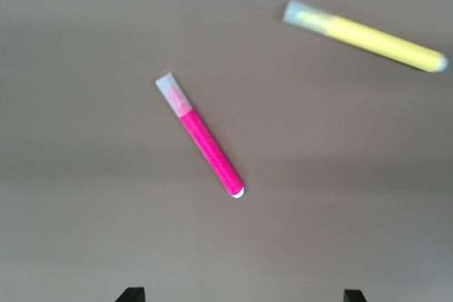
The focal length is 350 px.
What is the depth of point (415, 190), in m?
0.343
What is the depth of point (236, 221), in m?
0.371
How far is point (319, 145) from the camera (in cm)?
32.3
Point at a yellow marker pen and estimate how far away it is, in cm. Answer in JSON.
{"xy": [343, 29], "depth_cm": 26.8}
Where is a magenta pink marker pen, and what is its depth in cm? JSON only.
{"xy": [166, 84], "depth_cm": 29.5}
